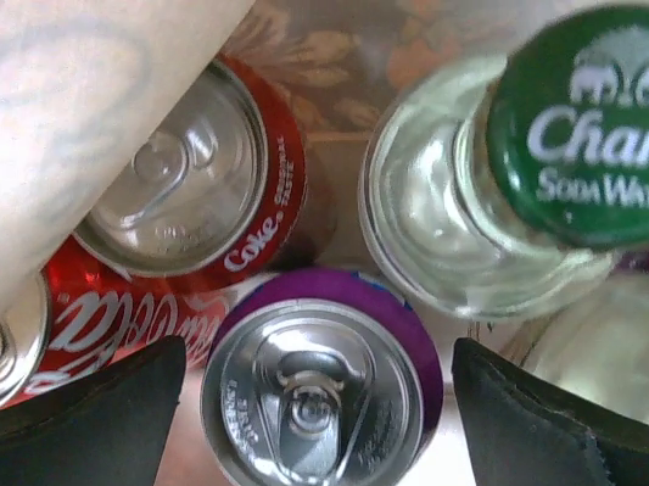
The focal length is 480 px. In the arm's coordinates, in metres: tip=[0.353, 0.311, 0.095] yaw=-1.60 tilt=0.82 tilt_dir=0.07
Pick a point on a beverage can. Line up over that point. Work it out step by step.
Beverage can: pixel (323, 384)
Going straight down, the gripper lands at: (316, 351)
Gap right in the image ≈ 0.007 m
Gap up in the image ≈ -0.001 m
Image right, in the arm's axes = (cos(yaw), sin(yaw)) = (cos(-1.60), sin(-1.60)) = (-0.029, -1.000)
Image up, in the arm's axes = (-sin(yaw), cos(yaw)) = (1.000, -0.029)
Move = gap right · image right + gap up · image up = 0.007 · (-0.029, -1.000) + (-0.001) · (1.000, -0.029) = (-0.001, -0.007) m
Goal = tip + move = (0.353, 0.311) + (-0.001, -0.007) = (0.352, 0.304) m
Distance to move = √((-0.001)² + (-0.007)²) = 0.007 m
Already lined up (within 0.02 m)? 0.007 < 0.02, so yes
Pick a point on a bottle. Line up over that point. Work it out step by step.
Bottle: pixel (548, 158)
Going straight down, the gripper lands at: (316, 351)
Gap right in the image ≈ 0.039 m
Gap up in the image ≈ 0.039 m
Image right, in the arm's axes = (cos(yaw), sin(yaw)) = (cos(-1.60), sin(-1.60)) = (-0.029, -1.000)
Image up, in the arm's axes = (-sin(yaw), cos(yaw)) = (1.000, -0.029)
Move = gap right · image right + gap up · image up = 0.039 · (-0.029, -1.000) + 0.039 · (1.000, -0.029) = (0.038, -0.040) m
Goal = tip + move = (0.353, 0.311) + (0.038, -0.040) = (0.391, 0.271) m
Distance to move = √(0.038² + (-0.040)²) = 0.055 m
Already lined up (within 0.02 m)? 0.055 ≥ 0.02, so no
